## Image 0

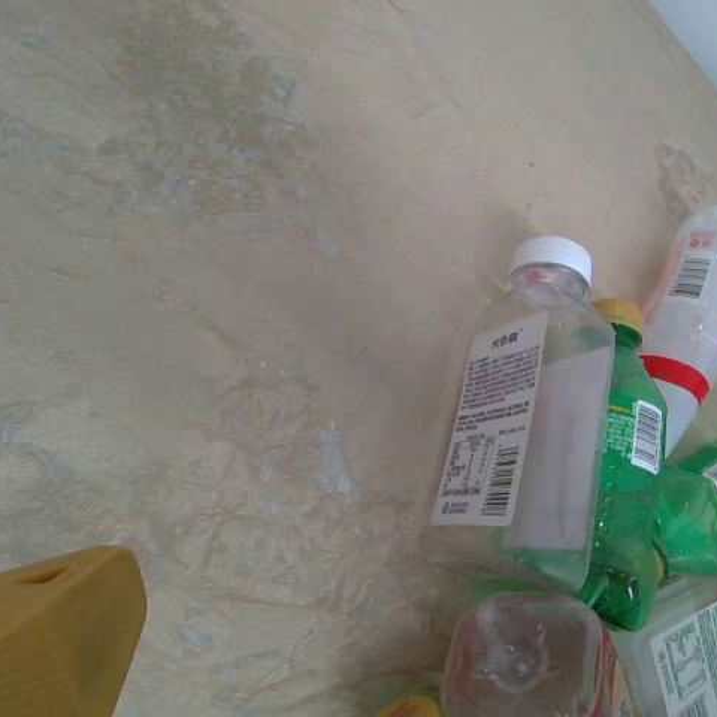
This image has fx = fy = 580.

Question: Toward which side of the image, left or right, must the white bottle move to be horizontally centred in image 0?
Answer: left

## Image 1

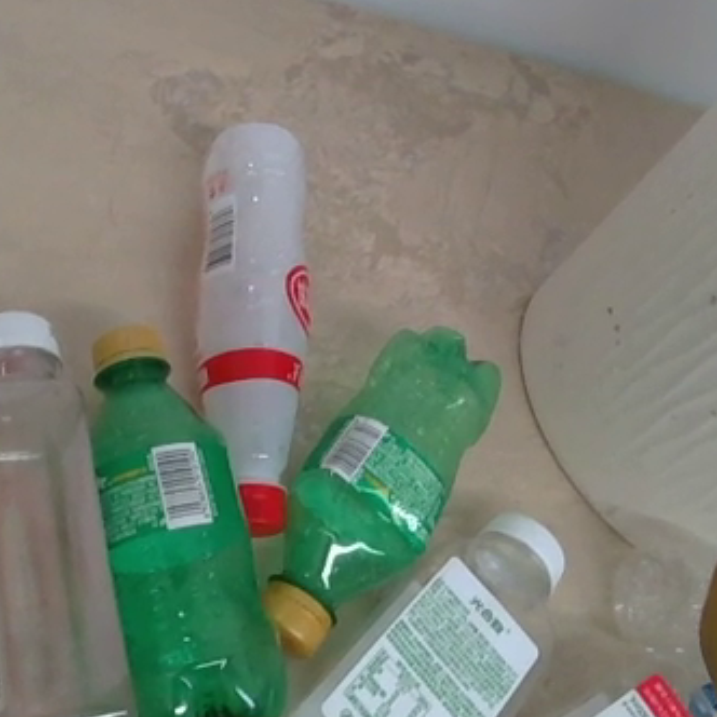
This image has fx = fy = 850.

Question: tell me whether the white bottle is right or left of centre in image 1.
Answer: left

